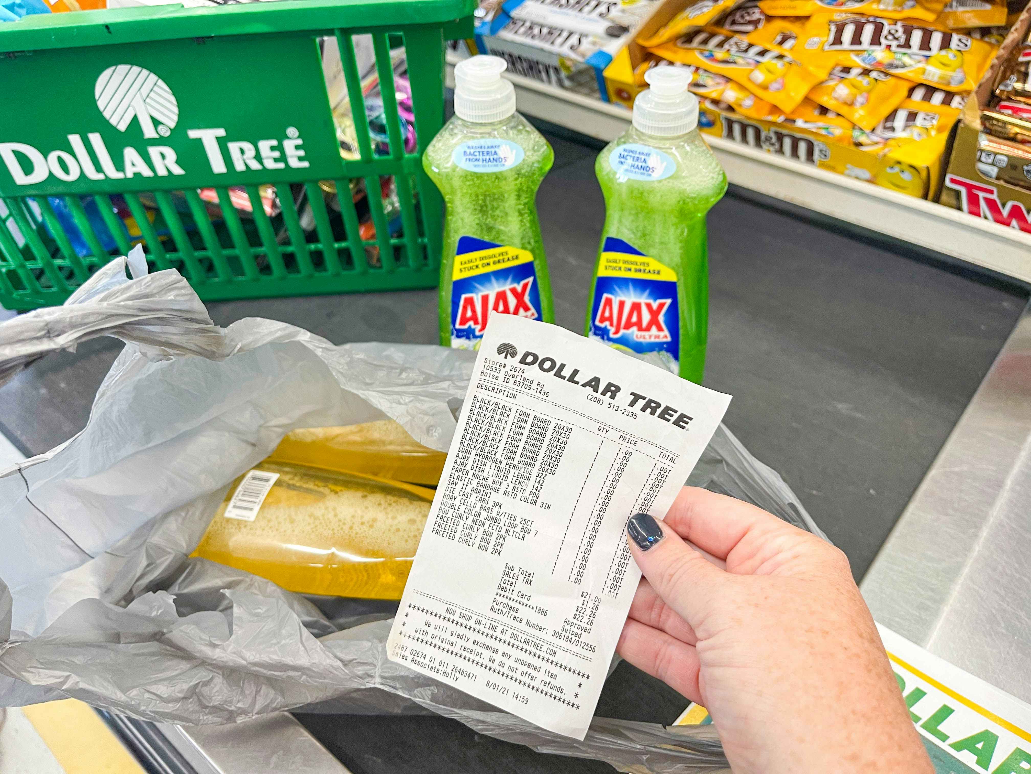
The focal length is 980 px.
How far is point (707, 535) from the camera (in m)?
0.55
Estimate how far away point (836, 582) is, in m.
0.49
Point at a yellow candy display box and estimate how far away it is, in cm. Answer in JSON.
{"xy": [834, 155], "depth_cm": 83.1}
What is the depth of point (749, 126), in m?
0.87
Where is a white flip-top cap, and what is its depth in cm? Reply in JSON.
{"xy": [666, 103], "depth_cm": 59.2}
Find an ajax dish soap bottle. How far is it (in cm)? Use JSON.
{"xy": [658, 231], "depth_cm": 64.6}
